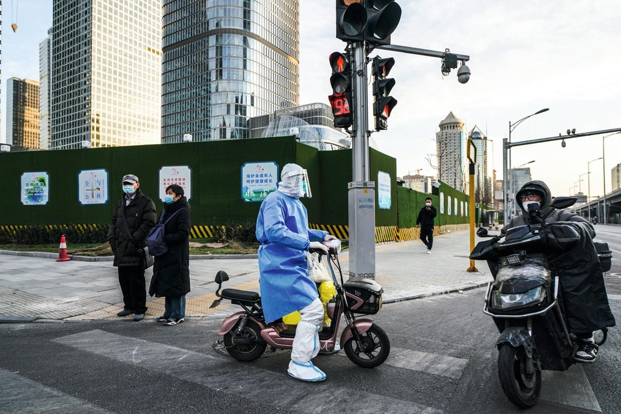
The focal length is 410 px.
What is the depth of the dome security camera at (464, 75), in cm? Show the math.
Edges: (463, 64), (463, 84)
Physical span ≈ 38.2 cm
Span in the image = 84 - 64 = 20 px
Depth = focal length * physical span / span in the image = 410 * 38.2 / 20 = 783.1 cm
